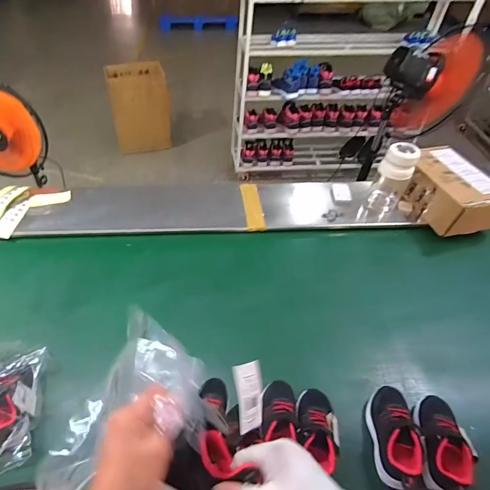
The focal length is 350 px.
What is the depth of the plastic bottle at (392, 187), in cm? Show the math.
Opposite edges: (408, 142), (372, 222)
Real size ≈ 29.5 cm
Size in pixels = √((408 - 372)² + (222 - 142)²) = 88 px
Distance from the camera = focal length × real size / size in pixels = 350 × 29.5 / 88 = 117.3 cm
